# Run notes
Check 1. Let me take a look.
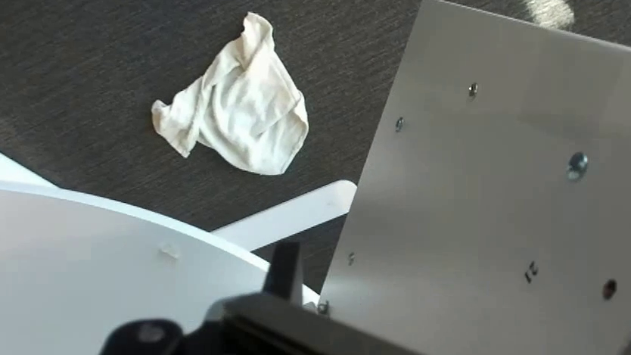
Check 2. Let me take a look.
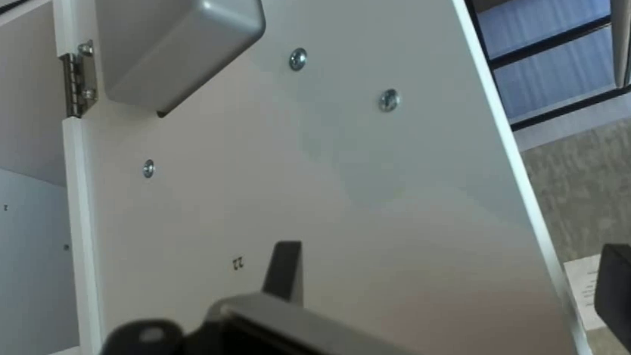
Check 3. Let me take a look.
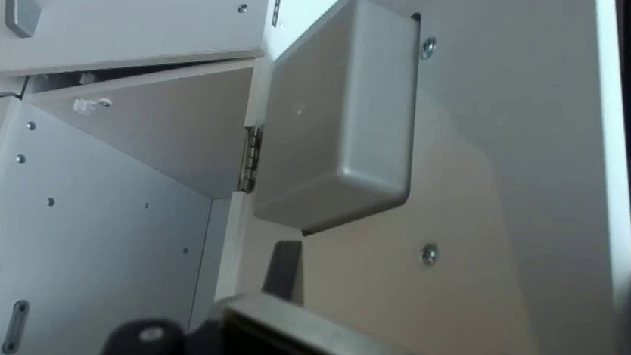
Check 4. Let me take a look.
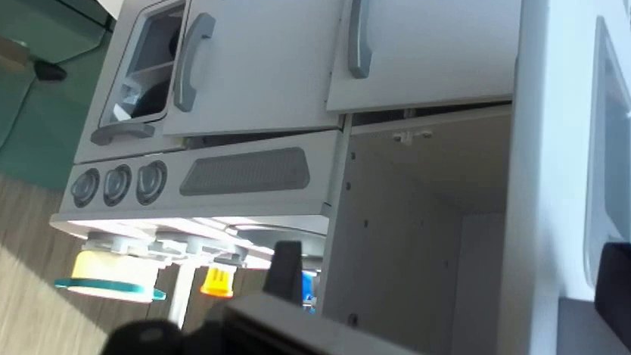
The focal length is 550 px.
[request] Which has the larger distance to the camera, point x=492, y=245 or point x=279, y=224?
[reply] Point x=492, y=245
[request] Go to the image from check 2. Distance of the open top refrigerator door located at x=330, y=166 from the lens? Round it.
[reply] 0.21 m
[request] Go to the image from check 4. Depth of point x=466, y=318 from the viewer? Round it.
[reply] 0.69 m
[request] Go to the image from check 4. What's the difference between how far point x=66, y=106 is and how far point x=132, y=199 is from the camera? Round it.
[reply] 1.94 m
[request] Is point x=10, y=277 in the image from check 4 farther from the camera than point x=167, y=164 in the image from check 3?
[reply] Yes
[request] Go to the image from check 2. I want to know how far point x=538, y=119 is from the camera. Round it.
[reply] 2.04 m
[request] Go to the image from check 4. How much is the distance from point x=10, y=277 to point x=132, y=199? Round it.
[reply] 2.24 m
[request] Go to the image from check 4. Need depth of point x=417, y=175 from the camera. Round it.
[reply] 0.63 m
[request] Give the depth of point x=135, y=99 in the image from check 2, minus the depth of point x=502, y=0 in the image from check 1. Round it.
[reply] -0.90 m
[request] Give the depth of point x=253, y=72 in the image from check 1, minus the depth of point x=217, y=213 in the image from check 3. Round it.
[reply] 0.46 m
